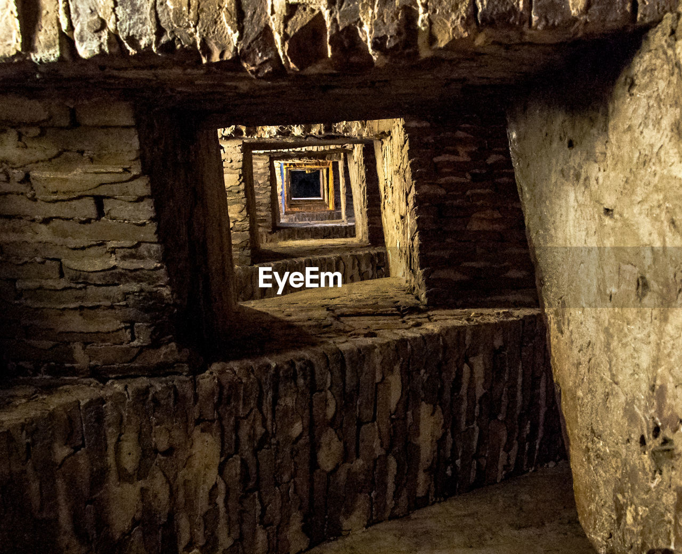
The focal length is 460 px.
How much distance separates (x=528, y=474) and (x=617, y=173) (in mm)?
1856

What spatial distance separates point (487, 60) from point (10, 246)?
163 centimetres

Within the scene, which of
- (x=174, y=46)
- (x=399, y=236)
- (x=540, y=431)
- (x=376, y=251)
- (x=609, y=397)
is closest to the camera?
(x=174, y=46)

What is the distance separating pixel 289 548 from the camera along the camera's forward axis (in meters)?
1.93

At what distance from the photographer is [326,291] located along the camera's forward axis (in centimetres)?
342

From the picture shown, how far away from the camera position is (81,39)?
1.09m

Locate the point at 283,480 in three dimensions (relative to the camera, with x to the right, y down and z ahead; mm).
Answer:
(-237, 842, 1887)

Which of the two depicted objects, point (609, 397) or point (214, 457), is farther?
point (214, 457)

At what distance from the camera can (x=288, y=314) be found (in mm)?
2699

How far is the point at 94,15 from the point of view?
1.08 m

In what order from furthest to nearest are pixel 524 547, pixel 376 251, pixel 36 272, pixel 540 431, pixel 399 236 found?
pixel 376 251
pixel 399 236
pixel 540 431
pixel 524 547
pixel 36 272

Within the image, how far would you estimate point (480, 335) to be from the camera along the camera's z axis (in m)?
2.23

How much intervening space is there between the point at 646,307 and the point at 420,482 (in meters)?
1.48

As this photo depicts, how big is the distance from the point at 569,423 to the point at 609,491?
0.87 feet

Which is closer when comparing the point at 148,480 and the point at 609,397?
the point at 609,397

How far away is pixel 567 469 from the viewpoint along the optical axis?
2.45m

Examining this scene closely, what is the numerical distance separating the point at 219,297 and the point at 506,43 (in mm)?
1753

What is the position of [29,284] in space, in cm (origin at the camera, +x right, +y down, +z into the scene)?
(-109, 3, 160)

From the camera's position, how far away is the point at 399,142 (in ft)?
9.83

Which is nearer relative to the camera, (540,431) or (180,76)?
(180,76)

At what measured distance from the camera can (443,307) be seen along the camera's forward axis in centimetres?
271

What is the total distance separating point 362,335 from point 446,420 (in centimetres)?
59

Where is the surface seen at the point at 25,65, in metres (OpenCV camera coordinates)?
(-0.79, -0.53, 1.14)
